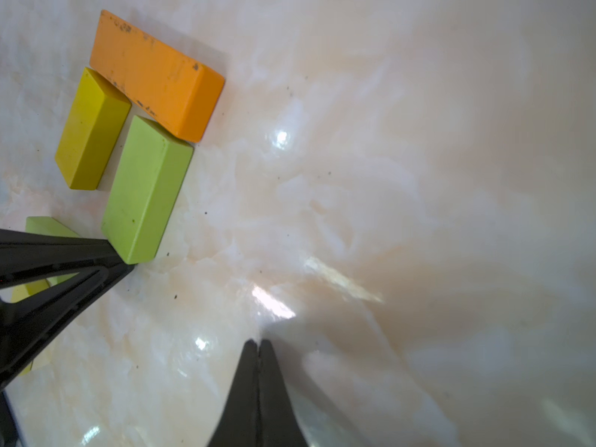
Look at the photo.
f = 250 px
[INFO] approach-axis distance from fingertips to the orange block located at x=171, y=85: 5.2 cm.
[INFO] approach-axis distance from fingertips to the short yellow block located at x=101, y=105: 7.8 cm.
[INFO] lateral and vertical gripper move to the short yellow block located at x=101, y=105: Left: 8.5 cm, up: 7.8 cm.
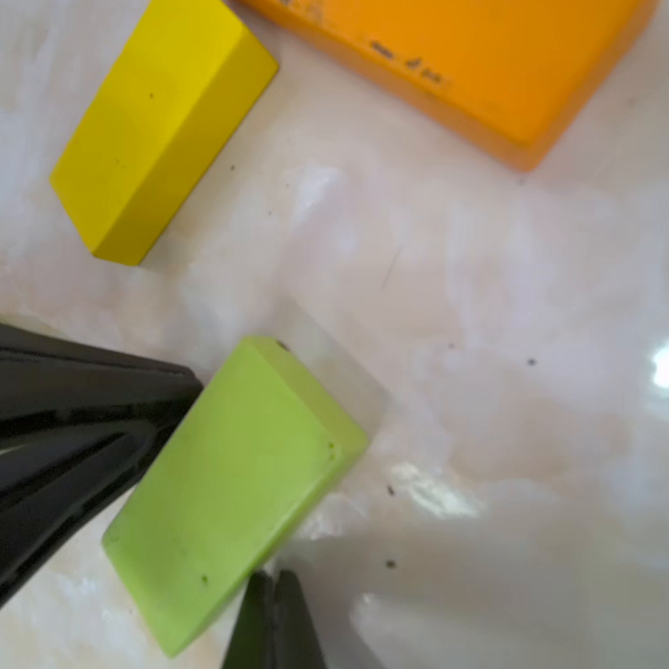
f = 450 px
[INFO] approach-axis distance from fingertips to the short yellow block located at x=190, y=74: 5.1 cm.
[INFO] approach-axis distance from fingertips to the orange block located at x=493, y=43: 2.0 cm.
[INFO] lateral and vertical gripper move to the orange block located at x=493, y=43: Right: 3.2 cm, up: 9.7 cm.
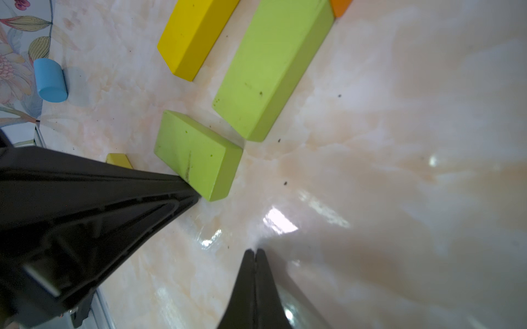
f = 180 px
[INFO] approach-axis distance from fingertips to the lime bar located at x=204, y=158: 2.7 cm.
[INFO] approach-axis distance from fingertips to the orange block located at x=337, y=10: 3.0 cm.
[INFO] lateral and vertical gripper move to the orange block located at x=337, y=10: Right: 3.1 cm, up: 10.5 cm.
